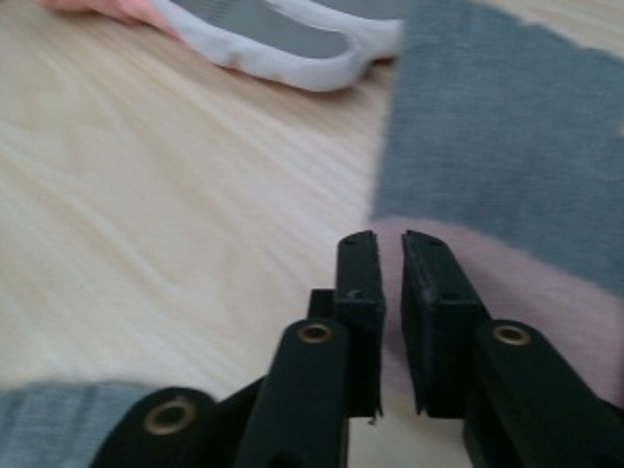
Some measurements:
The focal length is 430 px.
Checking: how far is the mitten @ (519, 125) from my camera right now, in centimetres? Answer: Roughly 15.6 centimetres from the viewpoint.
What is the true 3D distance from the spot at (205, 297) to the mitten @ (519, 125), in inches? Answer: Roughly 5.2 inches.
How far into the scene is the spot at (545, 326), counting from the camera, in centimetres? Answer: I'd say 12.9 centimetres.
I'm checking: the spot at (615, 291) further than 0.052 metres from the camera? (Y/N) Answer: Y
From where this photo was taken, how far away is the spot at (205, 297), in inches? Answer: I'd estimate 6.0 inches.
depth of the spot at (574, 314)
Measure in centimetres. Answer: Roughly 12.8 centimetres.
